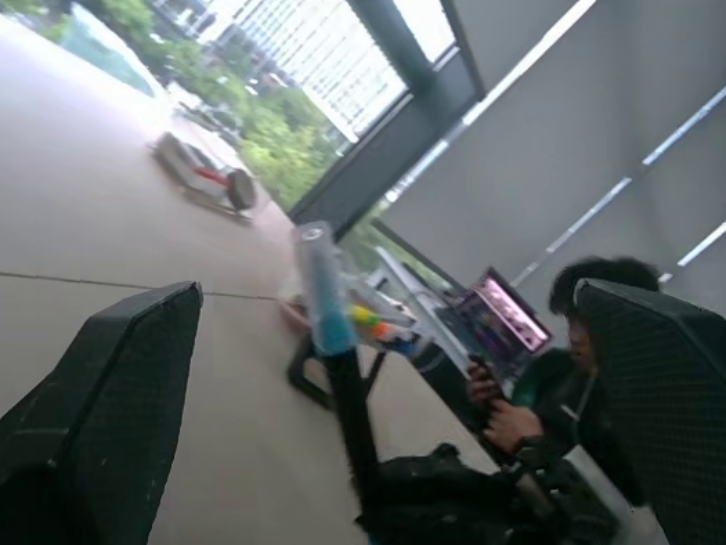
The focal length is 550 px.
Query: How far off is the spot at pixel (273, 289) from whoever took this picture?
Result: 550 millimetres
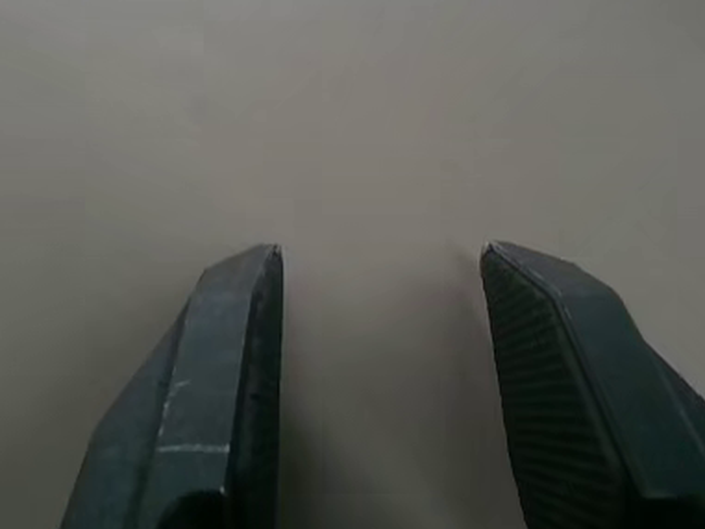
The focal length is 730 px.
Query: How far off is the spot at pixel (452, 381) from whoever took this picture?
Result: 102 millimetres
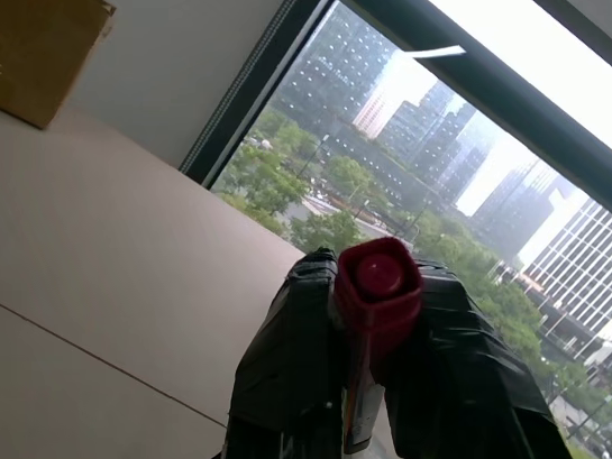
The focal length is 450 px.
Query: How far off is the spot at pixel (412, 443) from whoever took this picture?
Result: 66 millimetres
